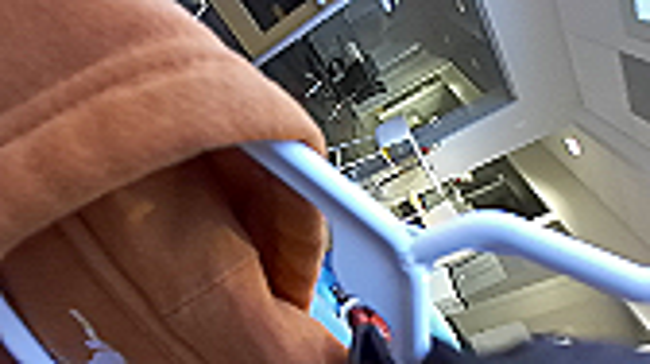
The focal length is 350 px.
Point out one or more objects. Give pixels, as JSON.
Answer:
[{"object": "hanger", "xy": [388, 253]}]

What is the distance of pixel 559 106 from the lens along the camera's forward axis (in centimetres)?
334.9

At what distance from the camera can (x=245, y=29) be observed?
314.6cm

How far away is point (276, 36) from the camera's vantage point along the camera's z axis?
124.95 inches

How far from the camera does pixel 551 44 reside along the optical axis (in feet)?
10.23
